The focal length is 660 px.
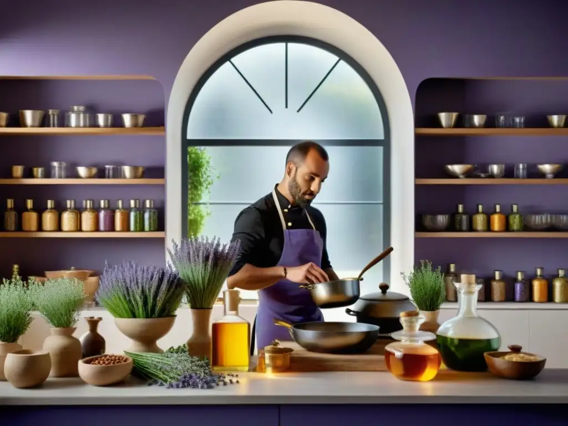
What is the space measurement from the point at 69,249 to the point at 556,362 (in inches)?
144

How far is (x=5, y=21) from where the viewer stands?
4.74m

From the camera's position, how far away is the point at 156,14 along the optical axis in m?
4.77

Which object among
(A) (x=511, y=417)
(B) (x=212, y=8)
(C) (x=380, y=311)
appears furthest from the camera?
(B) (x=212, y=8)

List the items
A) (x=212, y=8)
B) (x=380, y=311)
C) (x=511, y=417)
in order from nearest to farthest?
(x=511, y=417) → (x=380, y=311) → (x=212, y=8)

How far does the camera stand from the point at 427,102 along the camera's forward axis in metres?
5.14

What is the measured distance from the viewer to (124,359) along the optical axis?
6.95 feet

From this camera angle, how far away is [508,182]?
4.83m

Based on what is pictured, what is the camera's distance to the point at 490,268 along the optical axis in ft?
16.9

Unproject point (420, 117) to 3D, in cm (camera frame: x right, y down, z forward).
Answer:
(106, -74, 515)

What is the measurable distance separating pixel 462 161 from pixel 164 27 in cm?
247

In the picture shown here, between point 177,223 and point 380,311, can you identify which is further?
point 177,223

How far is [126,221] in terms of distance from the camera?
4.86 m

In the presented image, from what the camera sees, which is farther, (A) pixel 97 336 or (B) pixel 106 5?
(B) pixel 106 5

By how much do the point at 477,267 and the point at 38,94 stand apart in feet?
12.0

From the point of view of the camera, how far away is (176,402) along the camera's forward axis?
1.96 m

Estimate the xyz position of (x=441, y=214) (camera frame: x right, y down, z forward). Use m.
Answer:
(1.19, 0.01, 5.00)

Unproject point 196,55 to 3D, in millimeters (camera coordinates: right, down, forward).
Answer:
(-647, -1168, 4902)

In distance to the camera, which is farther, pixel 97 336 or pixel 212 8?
pixel 212 8

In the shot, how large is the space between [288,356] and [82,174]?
3071 millimetres

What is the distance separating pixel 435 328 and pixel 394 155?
2653mm

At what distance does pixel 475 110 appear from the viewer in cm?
514

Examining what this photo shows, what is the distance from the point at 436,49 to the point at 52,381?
3.68 m
